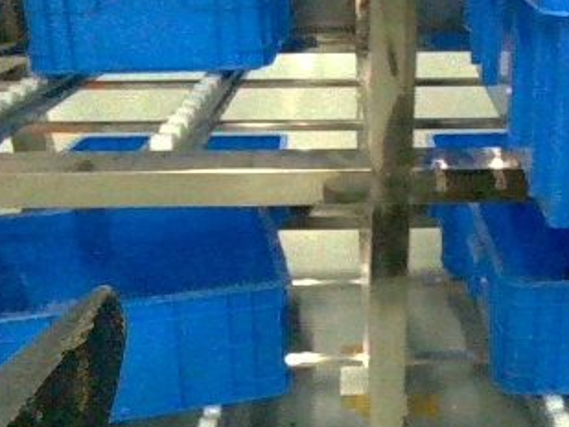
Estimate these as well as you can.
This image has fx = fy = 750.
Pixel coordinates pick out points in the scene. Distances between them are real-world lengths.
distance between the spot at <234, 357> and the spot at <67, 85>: 42.4 cm.
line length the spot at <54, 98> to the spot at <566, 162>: 70.5 cm.
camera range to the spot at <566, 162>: 49.4 cm.
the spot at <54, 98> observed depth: 98.9 cm.
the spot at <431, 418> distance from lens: 127.3 cm.
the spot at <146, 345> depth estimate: 93.4 cm.
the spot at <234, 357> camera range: 96.2 cm.
